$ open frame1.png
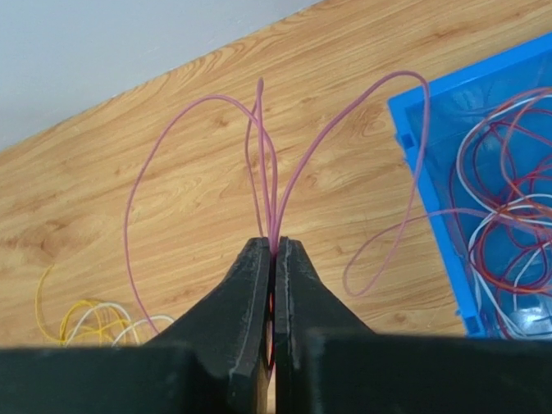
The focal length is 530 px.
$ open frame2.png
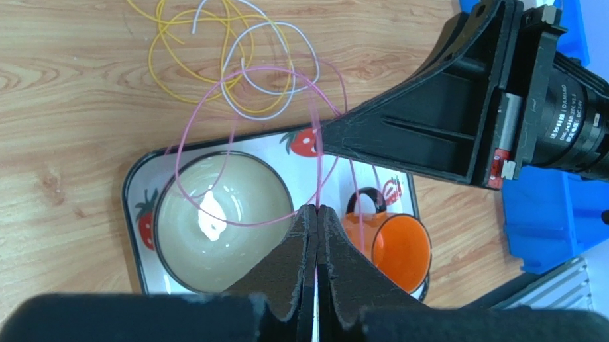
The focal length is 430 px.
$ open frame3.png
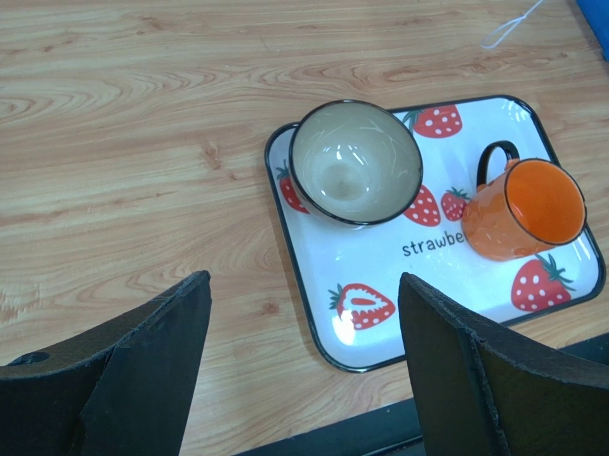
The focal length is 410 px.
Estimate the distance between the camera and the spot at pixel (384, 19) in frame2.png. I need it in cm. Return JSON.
{"estimate_cm": 58.3}
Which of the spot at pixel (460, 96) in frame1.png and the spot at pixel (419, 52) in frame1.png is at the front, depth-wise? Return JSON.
{"estimate": "spot at pixel (460, 96) in frame1.png"}
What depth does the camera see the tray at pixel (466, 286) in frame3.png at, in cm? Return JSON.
{"estimate_cm": 44.0}
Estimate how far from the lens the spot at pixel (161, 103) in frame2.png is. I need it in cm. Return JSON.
{"estimate_cm": 42.7}
